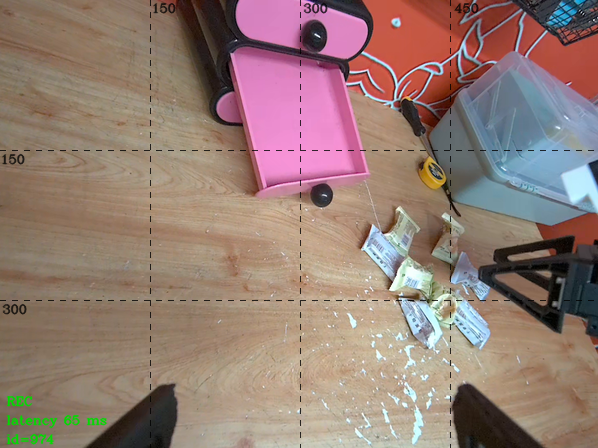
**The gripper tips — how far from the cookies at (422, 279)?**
349 mm

